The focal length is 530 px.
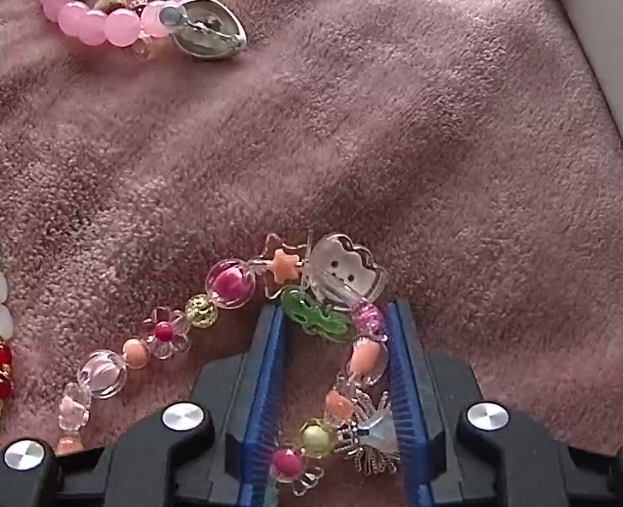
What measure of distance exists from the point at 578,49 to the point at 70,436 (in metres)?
0.194

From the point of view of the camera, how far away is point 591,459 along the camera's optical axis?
0.072 meters

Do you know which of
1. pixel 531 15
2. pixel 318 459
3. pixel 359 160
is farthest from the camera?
pixel 531 15

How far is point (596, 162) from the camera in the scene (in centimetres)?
13.9

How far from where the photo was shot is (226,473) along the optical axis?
0.239ft

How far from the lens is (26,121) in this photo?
0.141 metres

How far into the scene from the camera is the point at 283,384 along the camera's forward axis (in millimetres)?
118

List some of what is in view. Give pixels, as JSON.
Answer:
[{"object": "multicolour charm bracelet", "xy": [226, 280]}]

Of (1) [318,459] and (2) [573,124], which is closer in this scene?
(1) [318,459]

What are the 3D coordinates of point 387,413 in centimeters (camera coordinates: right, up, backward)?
(1.6, -3.6, -11.2)

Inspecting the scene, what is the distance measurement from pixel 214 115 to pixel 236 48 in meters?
0.025

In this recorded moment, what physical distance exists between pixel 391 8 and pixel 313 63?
3.4cm

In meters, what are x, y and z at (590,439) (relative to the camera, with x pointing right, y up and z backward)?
(0.068, -0.049, -0.113)

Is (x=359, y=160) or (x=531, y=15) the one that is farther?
(x=531, y=15)

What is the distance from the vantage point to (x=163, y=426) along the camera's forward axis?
0.078 meters

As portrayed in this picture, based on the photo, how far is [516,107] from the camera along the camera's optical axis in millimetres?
143

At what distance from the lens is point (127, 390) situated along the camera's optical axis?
4.54 inches

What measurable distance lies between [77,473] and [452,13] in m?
0.160
